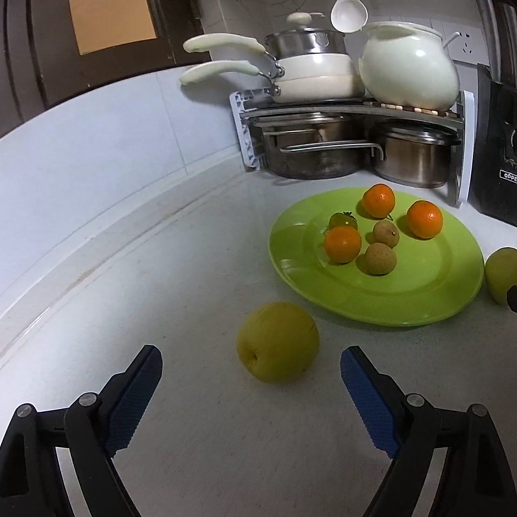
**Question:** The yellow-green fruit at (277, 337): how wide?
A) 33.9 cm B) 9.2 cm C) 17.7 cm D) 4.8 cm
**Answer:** D

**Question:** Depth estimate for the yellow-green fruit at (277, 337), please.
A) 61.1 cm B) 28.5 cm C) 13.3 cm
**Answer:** C

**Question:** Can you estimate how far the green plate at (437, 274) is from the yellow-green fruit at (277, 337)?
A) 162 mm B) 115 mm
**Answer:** A

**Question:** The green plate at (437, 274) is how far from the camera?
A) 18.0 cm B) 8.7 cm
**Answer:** A

